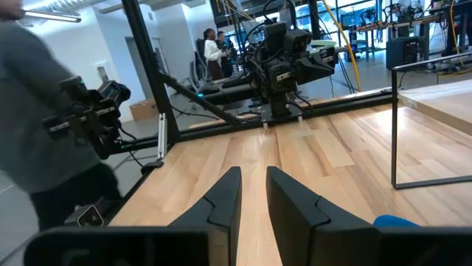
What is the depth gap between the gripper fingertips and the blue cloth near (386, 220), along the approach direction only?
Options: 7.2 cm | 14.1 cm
14.1 cm
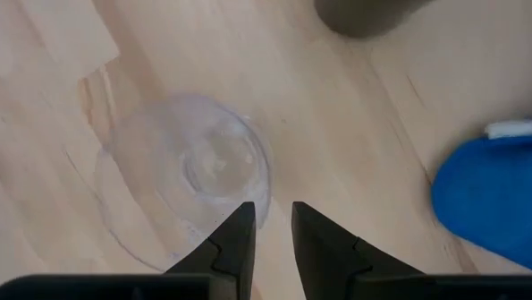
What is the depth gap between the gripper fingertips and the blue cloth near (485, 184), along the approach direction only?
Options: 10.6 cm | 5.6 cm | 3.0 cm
5.6 cm
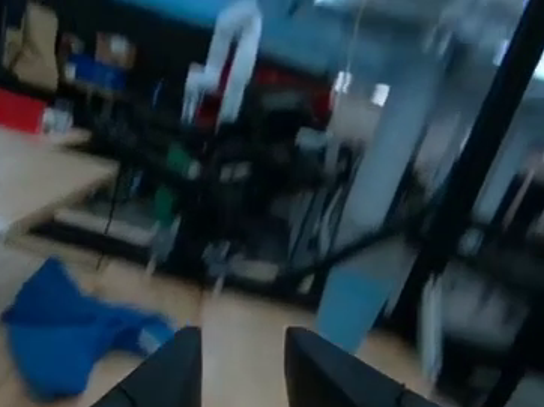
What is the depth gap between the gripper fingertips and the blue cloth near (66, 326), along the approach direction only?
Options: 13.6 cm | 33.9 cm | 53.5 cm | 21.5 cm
33.9 cm
